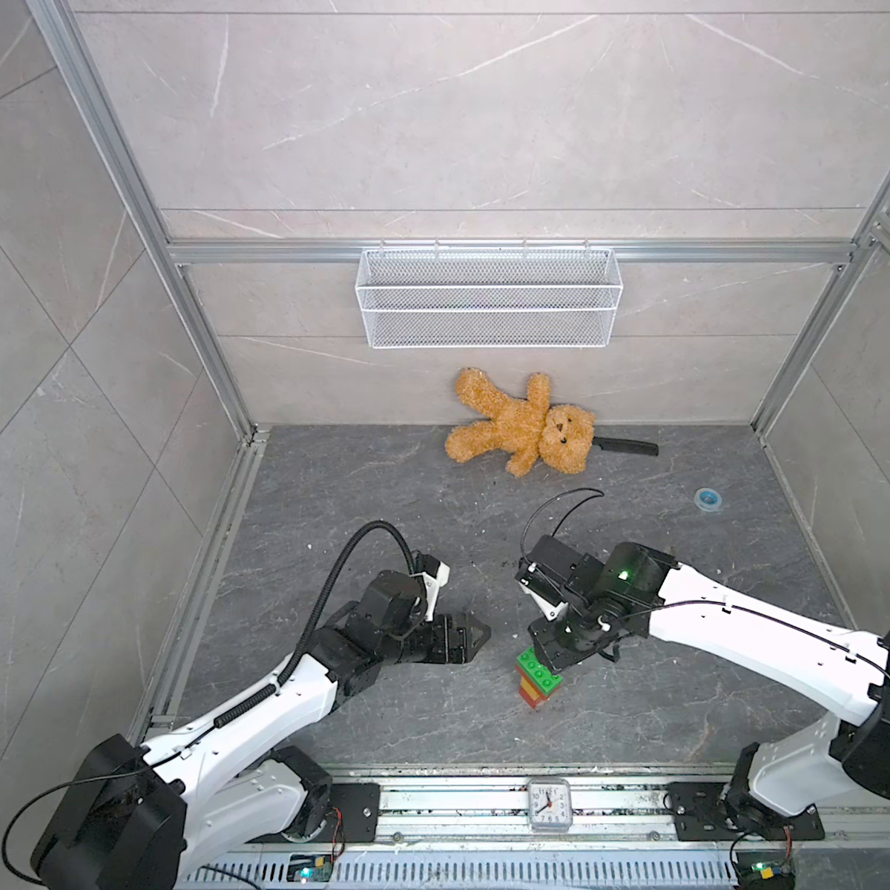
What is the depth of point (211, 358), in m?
1.08
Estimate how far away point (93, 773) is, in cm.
42.2
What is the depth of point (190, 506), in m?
1.05
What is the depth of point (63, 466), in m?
0.73
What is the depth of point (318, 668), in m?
0.58
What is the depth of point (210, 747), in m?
0.46
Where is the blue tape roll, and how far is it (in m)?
(707, 499), 1.101 m
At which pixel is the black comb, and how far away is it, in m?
(648, 448), 1.199 m
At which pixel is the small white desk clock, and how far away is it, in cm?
(550, 806), 74.5 cm
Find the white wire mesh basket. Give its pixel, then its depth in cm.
(583, 300), 90.7 cm
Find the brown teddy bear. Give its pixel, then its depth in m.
(532, 432), 1.136 m
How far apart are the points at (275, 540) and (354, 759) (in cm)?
43.5
